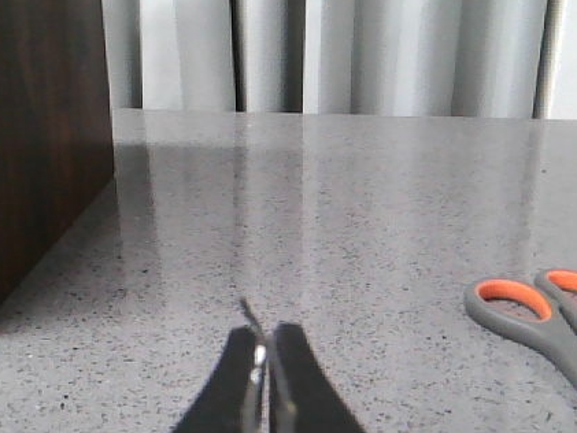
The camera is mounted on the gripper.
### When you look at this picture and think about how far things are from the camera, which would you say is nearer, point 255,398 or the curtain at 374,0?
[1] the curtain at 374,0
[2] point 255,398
[2] point 255,398

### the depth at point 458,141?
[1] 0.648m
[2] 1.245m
[1] 0.648m

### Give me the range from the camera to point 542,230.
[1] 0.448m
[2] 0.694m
[1] 0.448m

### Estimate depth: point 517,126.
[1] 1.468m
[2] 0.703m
[2] 0.703m

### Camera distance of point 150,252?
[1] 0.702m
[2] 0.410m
[2] 0.410m

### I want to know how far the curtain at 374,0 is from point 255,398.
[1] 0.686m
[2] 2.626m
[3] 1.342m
[1] 0.686m

